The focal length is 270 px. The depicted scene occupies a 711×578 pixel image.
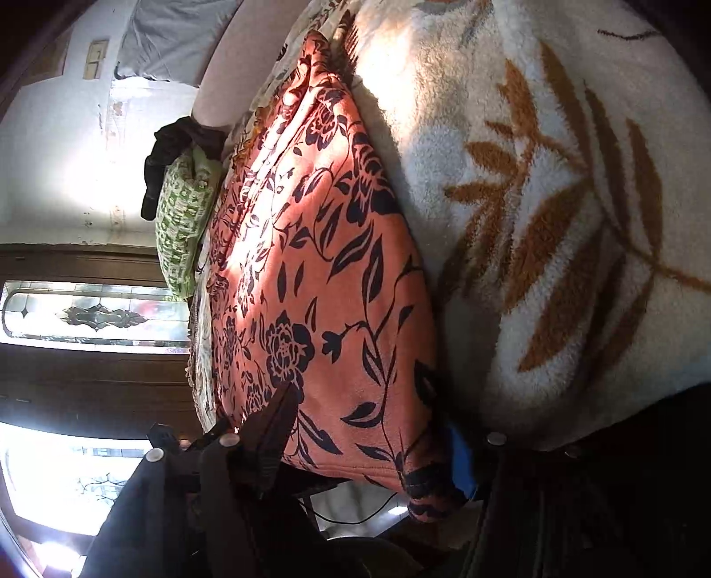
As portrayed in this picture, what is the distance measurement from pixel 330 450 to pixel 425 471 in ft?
0.298

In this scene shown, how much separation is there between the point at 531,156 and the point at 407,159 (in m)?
0.075

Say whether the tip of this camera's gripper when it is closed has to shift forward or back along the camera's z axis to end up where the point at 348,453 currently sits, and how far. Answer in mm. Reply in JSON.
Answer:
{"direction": "forward", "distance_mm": 23}

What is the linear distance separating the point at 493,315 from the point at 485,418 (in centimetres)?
3.8

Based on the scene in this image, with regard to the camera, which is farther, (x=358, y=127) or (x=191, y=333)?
(x=191, y=333)

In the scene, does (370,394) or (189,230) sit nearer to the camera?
(370,394)

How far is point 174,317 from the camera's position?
1187 mm

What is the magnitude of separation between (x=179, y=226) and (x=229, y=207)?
36.4cm

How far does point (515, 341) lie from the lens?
0.078m

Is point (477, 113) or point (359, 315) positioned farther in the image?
point (359, 315)

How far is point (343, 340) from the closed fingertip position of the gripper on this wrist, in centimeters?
3.4

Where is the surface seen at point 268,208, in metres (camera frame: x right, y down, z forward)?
(-0.104, -0.118, 0.280)

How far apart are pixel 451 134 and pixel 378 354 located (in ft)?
0.357

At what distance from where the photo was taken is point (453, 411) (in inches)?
3.79

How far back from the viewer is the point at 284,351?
20.8 centimetres

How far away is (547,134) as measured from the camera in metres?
0.054

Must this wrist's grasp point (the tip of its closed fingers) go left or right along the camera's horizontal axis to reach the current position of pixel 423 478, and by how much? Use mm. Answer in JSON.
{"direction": "right", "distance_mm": 24}

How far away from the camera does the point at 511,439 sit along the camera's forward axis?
3.13 inches

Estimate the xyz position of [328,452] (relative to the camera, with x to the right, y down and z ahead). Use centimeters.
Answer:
(-2.3, 9.5, 17.1)

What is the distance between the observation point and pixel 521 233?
7.0 cm

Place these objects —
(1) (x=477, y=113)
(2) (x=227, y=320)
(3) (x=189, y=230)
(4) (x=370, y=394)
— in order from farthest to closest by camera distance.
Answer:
1. (3) (x=189, y=230)
2. (2) (x=227, y=320)
3. (4) (x=370, y=394)
4. (1) (x=477, y=113)

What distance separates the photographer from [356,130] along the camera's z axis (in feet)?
0.486

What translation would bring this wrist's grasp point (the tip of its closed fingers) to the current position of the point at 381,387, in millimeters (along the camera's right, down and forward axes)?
(9, -2, -5)

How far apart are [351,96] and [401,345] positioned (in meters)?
0.192

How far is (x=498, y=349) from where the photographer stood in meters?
0.085

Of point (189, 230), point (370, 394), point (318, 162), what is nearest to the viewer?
point (370, 394)

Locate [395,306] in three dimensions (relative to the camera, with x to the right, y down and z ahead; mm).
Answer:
(15, -3, 118)
